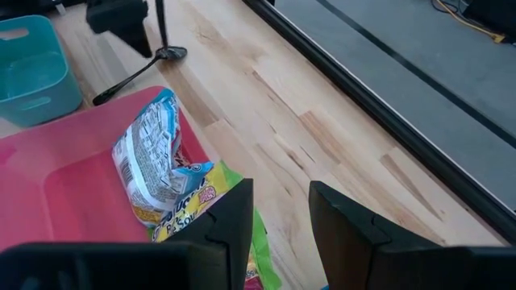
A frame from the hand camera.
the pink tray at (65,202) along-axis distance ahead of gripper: 16.1cm
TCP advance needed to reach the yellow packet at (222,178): 10.5cm
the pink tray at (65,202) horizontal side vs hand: Left
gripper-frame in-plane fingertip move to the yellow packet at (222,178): 4.0cm to the left, 4.9cm down
